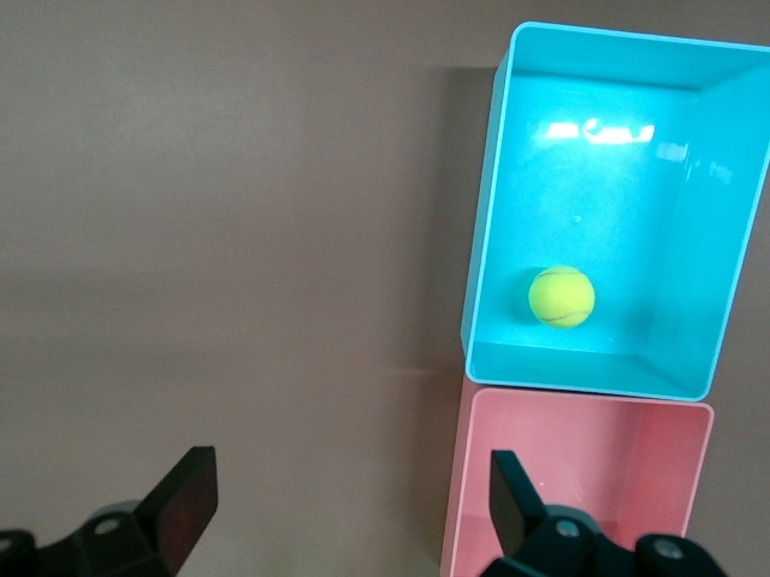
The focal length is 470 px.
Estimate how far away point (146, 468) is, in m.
0.577
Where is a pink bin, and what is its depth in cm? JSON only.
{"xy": [614, 457], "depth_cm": 57.2}
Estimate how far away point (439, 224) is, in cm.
51.6
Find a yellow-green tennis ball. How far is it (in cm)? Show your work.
Location: (562, 297)
Opposite edges: (528, 296), (594, 296)
Span in the image = 594 - 528 = 66 px
Physical span ≈ 6.6 cm
Depth = focal length × physical span / span in the image = 470 × 6.6 / 66 = 47.0 cm
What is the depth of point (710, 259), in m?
0.458
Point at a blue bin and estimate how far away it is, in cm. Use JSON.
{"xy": [629, 138], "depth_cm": 50.0}
